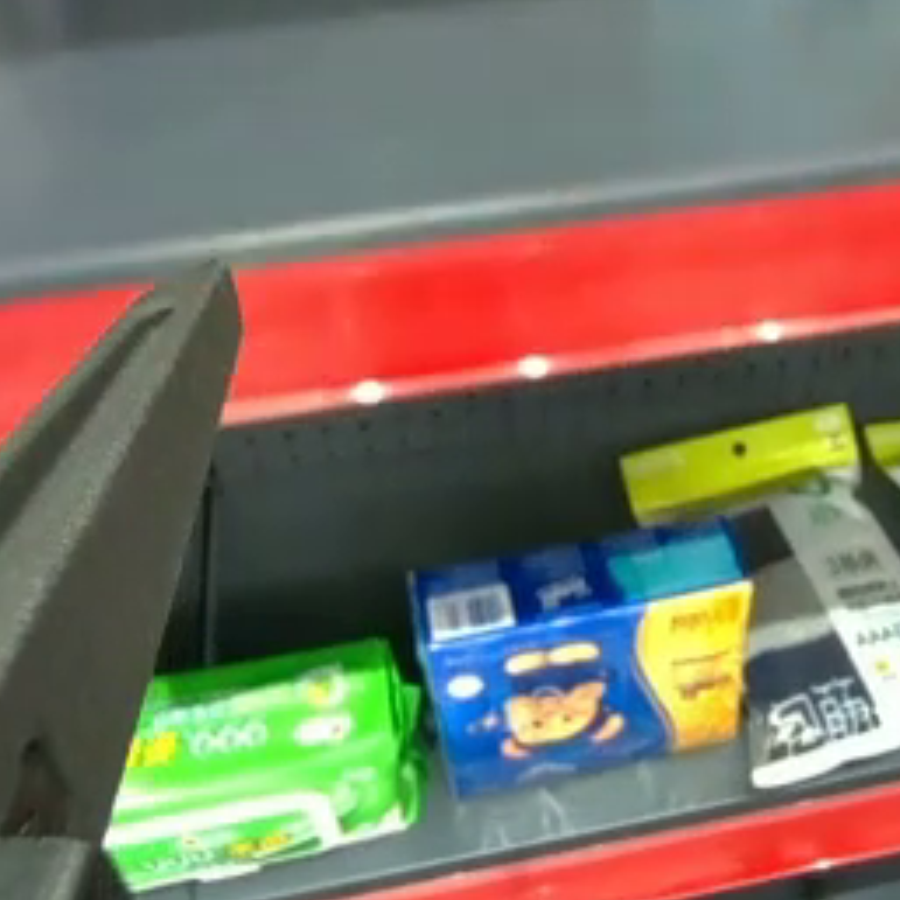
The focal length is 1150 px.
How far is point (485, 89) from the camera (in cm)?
36.1
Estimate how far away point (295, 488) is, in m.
0.793
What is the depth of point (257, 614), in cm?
73.3
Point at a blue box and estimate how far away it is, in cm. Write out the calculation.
Location: (583, 635)
Endpoints: (431, 686), (748, 626)
Size in the image = sqrt((748 - 431)^2 + (686 - 626)^2) = 323 px
True size ≈ 15.7 cm
Distance = focal length * true size / size in the image = 1150 * 15.7 / 323 = 55.9 cm
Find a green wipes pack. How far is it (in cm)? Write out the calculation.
Location: (278, 751)
Endpoints: (243, 662), (278, 859)
Size in the image = sqrt((278 - 243)^2 + (859 - 662)^2) = 200 px
True size ≈ 9.8 cm
Distance = focal length * true size / size in the image = 1150 * 9.8 / 200 = 56.4 cm
